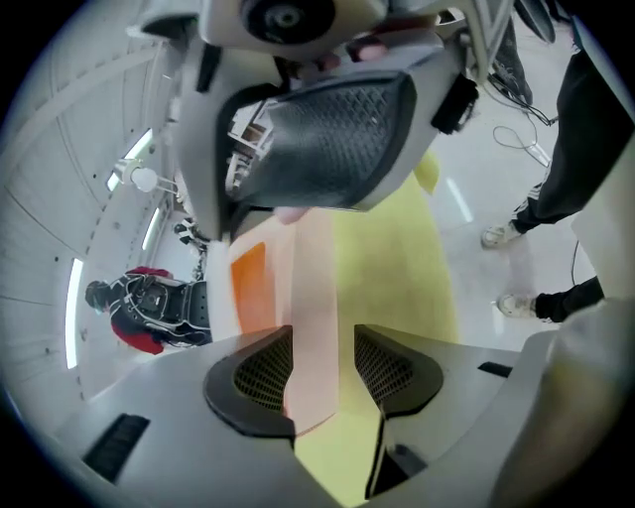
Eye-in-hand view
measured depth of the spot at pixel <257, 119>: 1.95 metres
